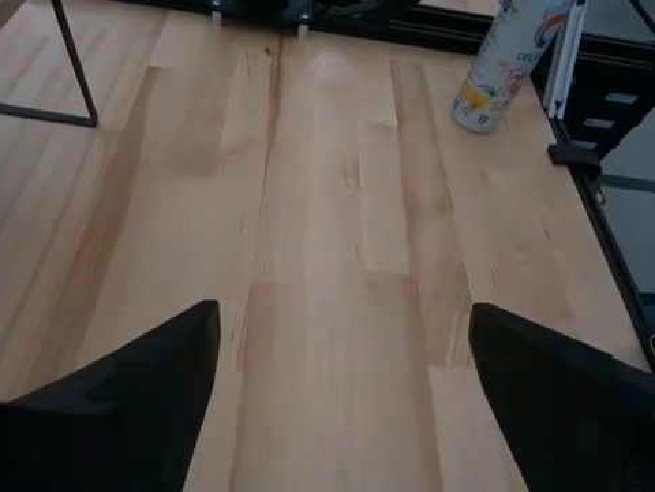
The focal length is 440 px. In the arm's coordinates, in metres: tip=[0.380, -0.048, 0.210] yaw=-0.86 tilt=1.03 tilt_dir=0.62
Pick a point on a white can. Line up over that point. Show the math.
White can: pixel (527, 21)
Where the gripper would land: below the picture
Gap right in the picture ≈ 0.188 m
Gap up in the picture ≈ 0.353 m
Picture right, in the arm's axes = (cos(yaw), sin(yaw)) = (cos(-0.86), sin(-0.86)) = (0.652, -0.758)
Picture up, in the arm's axes = (-sin(yaw), cos(yaw)) = (0.758, 0.652)
Move = gap right × picture right + gap up × picture up = 0.188 × (0.652, -0.758) + 0.353 × (0.758, 0.652) = (0.390, 0.088) m
Target = tip + move = (0.380, -0.048) + (0.390, 0.088) = (0.770, 0.040) m
Distance to move = √(0.390² + 0.088²) = 0.400 m
Lined up already (within 0.02 m)? 0.400 ≥ 0.02, so no
